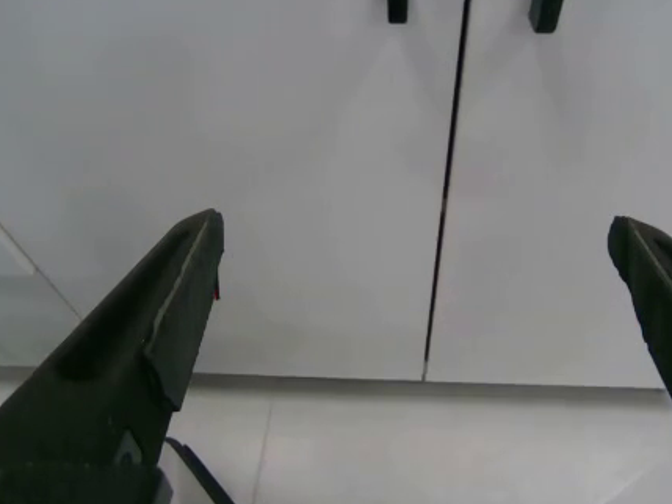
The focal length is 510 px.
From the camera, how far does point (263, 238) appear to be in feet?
1.406

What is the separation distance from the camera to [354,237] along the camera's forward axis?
41.0 centimetres

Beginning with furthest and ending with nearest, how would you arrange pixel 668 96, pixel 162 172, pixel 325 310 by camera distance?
pixel 325 310
pixel 162 172
pixel 668 96

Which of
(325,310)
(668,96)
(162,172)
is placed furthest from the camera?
(325,310)

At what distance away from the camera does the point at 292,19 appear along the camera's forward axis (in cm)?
28.4

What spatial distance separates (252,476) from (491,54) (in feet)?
1.778

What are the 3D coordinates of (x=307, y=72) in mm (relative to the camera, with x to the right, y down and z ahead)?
(-16, -108, 307)

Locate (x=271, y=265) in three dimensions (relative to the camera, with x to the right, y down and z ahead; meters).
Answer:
(-0.055, 0.012, 0.454)

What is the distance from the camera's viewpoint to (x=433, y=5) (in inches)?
10.23

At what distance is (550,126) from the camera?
314mm

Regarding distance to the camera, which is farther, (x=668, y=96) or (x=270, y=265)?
(x=270, y=265)

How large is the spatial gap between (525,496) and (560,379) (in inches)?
5.70

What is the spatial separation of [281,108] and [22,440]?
0.283m

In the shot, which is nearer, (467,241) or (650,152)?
(650,152)

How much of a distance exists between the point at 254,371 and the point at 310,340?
0.356ft

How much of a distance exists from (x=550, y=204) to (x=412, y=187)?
4.05 inches

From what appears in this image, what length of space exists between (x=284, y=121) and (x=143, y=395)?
0.269 m

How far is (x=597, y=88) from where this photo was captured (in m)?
0.290

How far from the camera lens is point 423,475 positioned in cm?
59.6

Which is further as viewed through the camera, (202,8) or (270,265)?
(270,265)

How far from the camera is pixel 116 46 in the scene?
31.9 cm

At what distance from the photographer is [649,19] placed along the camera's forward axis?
0.258 m

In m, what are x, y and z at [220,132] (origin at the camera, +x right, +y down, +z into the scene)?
(-0.078, -0.081, 0.353)
